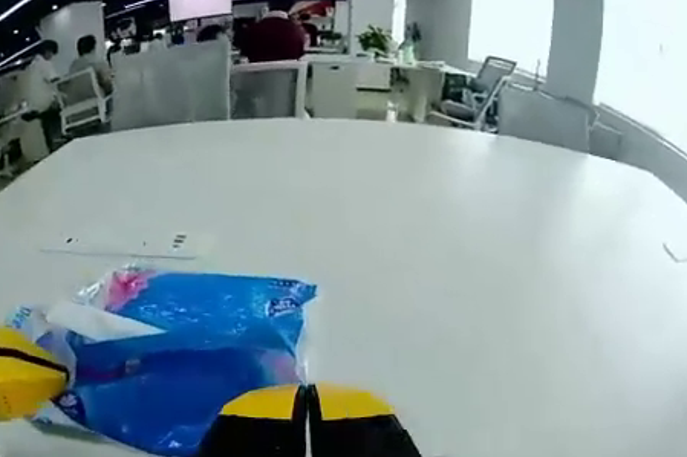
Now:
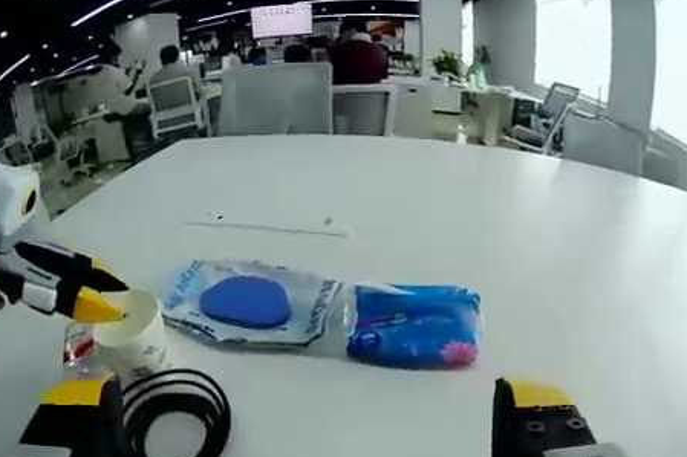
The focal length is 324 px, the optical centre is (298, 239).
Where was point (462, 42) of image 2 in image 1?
[393, 18]
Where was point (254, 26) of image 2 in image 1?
[171, 9]
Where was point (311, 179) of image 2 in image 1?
[183, 179]
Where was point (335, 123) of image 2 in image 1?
[245, 106]
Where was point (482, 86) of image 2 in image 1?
[411, 61]
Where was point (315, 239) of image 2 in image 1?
[161, 266]
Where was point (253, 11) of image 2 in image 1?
out of view
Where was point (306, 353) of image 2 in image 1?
[120, 442]
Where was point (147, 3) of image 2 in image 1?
out of view
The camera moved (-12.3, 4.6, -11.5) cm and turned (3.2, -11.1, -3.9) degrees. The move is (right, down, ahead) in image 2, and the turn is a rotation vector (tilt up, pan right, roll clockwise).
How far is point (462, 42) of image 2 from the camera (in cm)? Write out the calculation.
Match in image 1: (393, 18)
Lens distortion: too large to triangulate
Depth ≈ 402.9 cm
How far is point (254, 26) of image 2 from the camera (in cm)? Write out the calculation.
Match in image 1: (171, 9)
Lens distortion: too large to triangulate
Depth ≈ 263.8 cm
